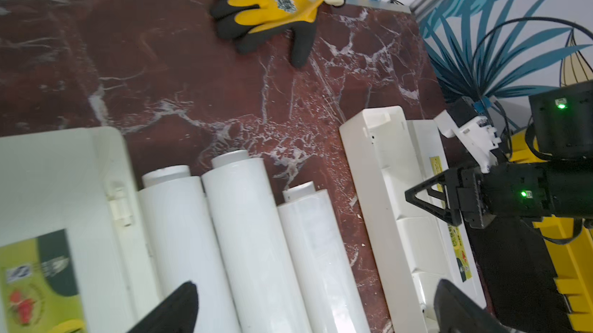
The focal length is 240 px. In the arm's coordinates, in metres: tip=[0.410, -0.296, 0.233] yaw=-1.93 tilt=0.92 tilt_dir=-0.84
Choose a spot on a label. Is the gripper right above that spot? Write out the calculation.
Label: at (35, 273)
Where the gripper would land: (222, 260)
Gap right in the image ≈ -0.115 m
Gap up in the image ≈ 0.001 m
Image right, in the arm's axes = (cos(yaw), sin(yaw)) = (cos(-1.93), sin(-1.93)) = (-0.352, -0.936)
Image up, in the arm's axes = (-sin(yaw), cos(yaw)) = (0.936, -0.352)
Move = gap right × image right + gap up × image up = -0.115 × (-0.352, -0.936) + 0.001 × (0.936, -0.352) = (0.041, 0.107) m
New position = tip + move = (0.410, -0.296) + (0.041, 0.107) = (0.451, -0.189) m
Distance to move = √(0.041² + 0.107²) = 0.115 m
Lined up (within 0.02 m)? 0.115 ≥ 0.02, so no
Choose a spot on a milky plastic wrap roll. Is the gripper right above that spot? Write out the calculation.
Milky plastic wrap roll: at (269, 303)
Where the gripper would land: (222, 260)
Gap right in the image ≈ 0.045 m
Gap up in the image ≈ -0.038 m
Image right, in the arm's axes = (cos(yaw), sin(yaw)) = (cos(-1.93), sin(-1.93)) = (-0.352, -0.936)
Image up, in the arm's axes = (-sin(yaw), cos(yaw)) = (0.936, -0.352)
Move = gap right × image right + gap up × image up = 0.045 × (-0.352, -0.936) + (-0.038) × (0.936, -0.352) = (-0.051, -0.029) m
New position = tip + move = (0.410, -0.296) + (-0.051, -0.029) = (0.359, -0.325) m
Distance to move = √((-0.051)² + (-0.029)²) = 0.059 m
Lined up (within 0.02 m)? 0.059 ≥ 0.02, so no
